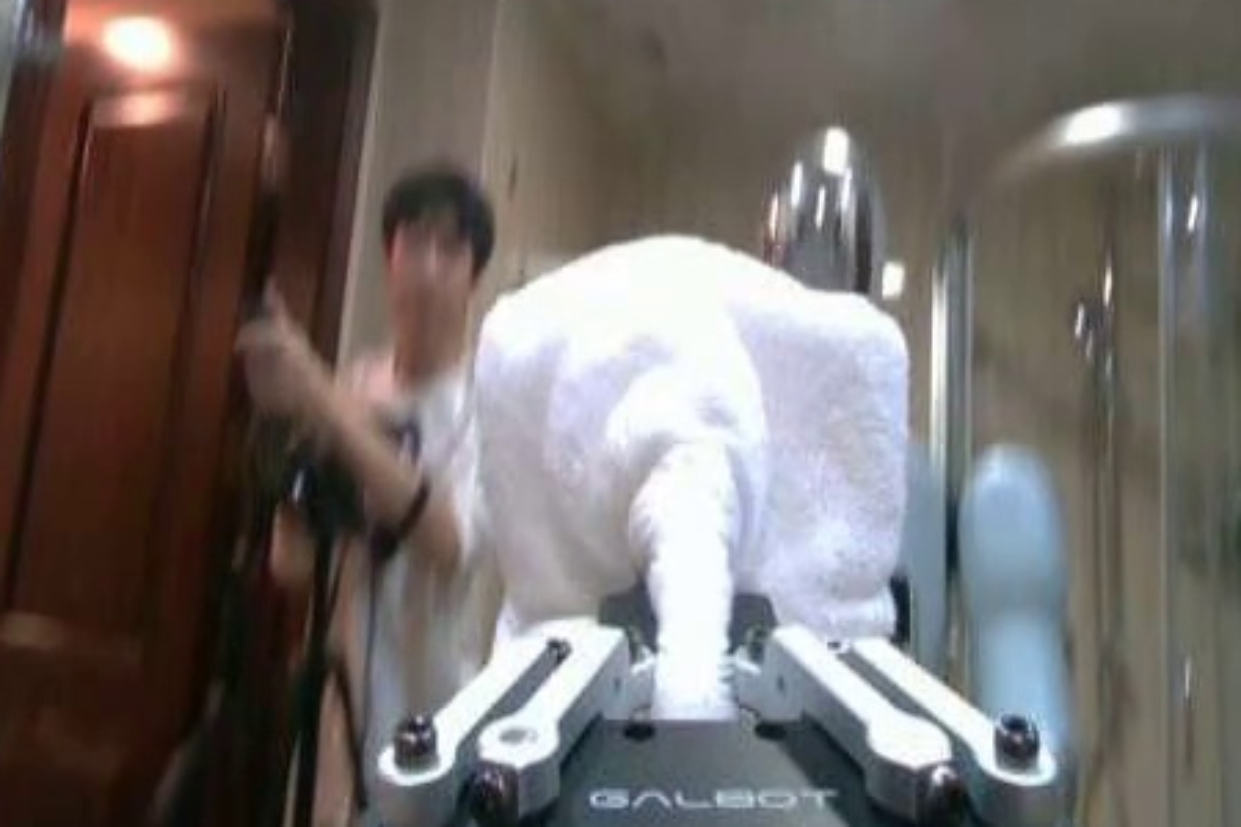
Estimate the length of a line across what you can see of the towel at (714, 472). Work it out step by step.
True size ≈ 10.5 cm
Endpoints: (478, 472), (903, 472)
Apparent size = 903 - 478 = 425 px
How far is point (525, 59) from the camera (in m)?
2.132
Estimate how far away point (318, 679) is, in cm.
133.9
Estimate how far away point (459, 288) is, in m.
1.501
